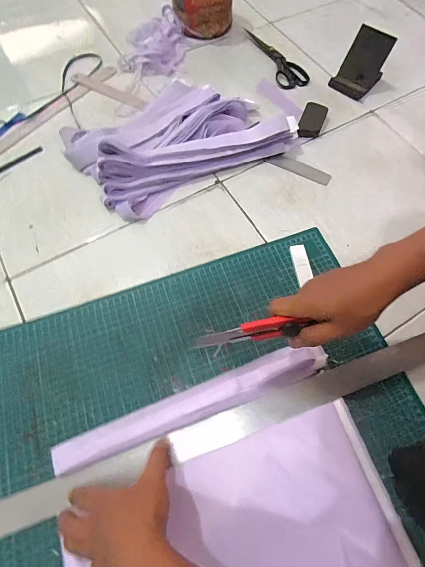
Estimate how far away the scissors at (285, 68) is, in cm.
74.7
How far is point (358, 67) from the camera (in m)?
0.649
